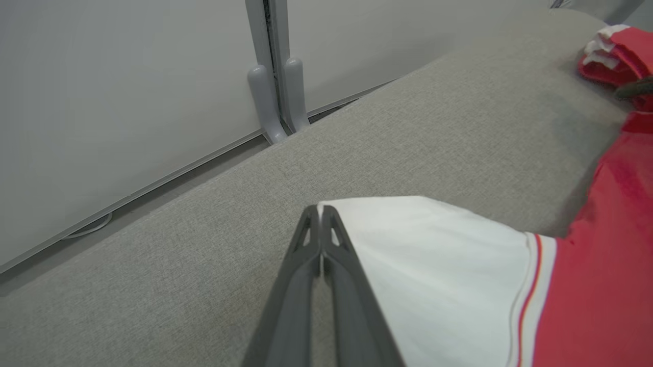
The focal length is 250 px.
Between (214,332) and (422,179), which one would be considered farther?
(422,179)

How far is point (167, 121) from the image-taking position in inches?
17.34

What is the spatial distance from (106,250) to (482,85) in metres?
0.424

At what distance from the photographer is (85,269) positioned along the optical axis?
184mm

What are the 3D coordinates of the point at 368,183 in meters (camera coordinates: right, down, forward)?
(0.038, -0.010, 0.224)

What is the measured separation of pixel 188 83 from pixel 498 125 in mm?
456

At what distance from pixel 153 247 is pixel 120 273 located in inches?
1.10

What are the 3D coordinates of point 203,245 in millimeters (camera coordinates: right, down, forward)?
(-94, 40, 192)

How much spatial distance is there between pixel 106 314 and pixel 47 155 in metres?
0.349

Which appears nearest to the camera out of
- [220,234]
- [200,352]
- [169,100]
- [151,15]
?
[200,352]

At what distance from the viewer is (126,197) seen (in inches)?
19.75

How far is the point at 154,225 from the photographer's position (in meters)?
0.203

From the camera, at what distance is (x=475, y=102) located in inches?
11.26

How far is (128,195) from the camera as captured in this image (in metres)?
0.503

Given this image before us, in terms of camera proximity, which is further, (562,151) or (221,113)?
(221,113)

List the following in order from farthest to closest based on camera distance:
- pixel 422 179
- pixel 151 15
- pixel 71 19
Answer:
1. pixel 151 15
2. pixel 71 19
3. pixel 422 179

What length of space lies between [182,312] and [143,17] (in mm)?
368

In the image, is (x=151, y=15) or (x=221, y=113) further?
(x=221, y=113)

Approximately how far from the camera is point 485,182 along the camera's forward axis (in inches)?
9.15

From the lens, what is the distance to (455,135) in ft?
0.846

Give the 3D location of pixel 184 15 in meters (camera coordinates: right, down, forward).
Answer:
(-0.195, -0.247, 0.336)

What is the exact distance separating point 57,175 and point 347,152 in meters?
0.471

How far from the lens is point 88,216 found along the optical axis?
47.6cm
